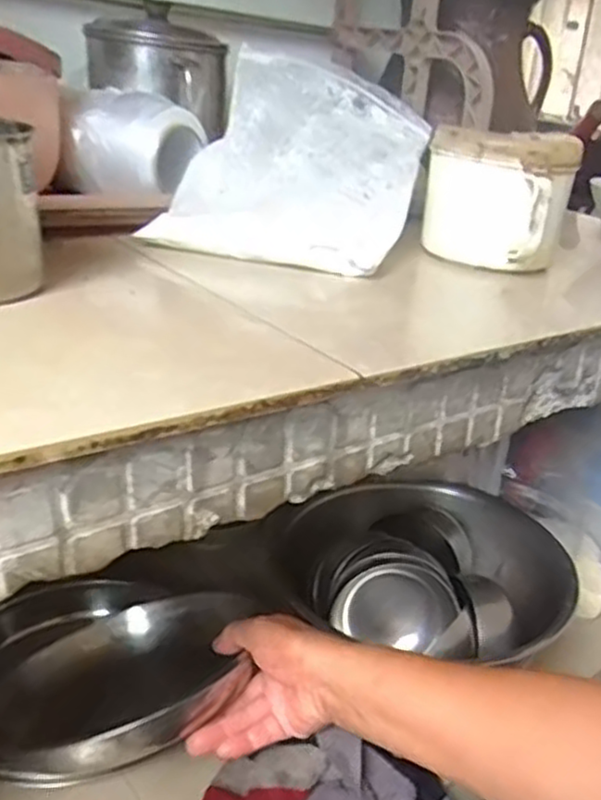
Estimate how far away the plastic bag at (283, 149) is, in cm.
57.6
